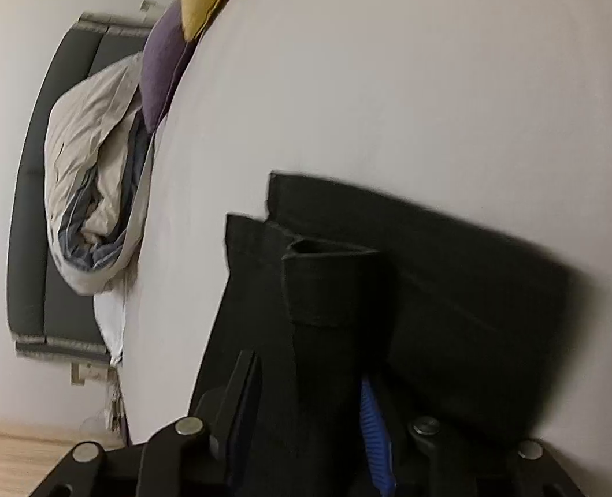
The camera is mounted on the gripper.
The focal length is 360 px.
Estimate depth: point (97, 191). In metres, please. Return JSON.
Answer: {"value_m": 0.88}
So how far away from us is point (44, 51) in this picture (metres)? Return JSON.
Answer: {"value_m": 1.40}
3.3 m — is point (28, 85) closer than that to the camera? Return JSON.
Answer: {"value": true}
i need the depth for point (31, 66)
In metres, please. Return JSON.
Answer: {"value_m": 1.38}
